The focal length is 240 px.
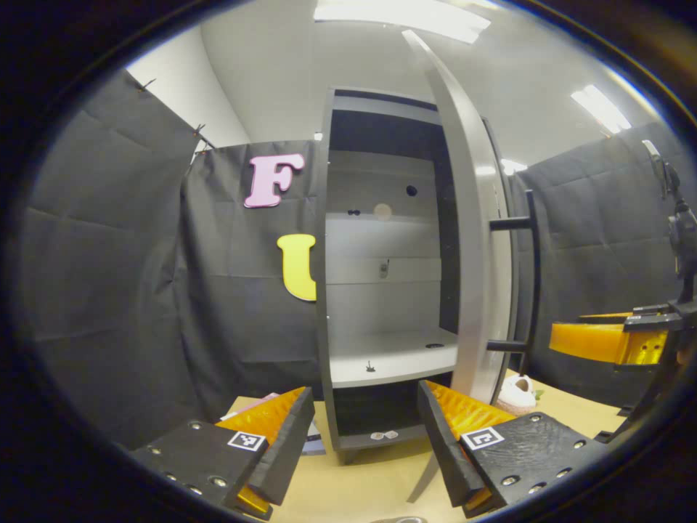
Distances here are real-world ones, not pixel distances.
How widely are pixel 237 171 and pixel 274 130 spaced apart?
188.0cm

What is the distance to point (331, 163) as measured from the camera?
0.66 metres

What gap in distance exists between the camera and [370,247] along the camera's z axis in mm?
666

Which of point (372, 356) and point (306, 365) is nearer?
point (372, 356)

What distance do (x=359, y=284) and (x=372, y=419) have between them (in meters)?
0.42

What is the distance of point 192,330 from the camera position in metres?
0.78

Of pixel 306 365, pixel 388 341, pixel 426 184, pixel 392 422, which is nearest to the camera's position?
pixel 392 422

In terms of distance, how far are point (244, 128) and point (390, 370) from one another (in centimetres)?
304.7

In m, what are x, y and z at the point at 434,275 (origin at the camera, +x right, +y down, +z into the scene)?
(0.274, 0.051, 0.703)

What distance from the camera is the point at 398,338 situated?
1.972ft

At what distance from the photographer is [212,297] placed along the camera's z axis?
0.83m

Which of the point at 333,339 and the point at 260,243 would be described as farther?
the point at 260,243

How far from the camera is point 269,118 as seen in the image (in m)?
2.07

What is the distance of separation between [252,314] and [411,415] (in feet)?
2.31

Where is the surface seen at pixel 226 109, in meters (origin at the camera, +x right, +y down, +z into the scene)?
(-1.262, -1.745, 1.613)

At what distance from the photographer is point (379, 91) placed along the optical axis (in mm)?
423

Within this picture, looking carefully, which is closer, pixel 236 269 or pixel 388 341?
pixel 388 341

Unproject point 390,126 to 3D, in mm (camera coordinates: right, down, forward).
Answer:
(104, -394, 494)

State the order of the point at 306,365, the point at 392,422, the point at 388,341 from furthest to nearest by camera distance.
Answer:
1. the point at 306,365
2. the point at 388,341
3. the point at 392,422

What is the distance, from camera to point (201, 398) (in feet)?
2.38

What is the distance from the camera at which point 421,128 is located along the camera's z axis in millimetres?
494

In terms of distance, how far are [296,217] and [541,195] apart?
143.4 centimetres

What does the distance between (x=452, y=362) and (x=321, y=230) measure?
386 millimetres
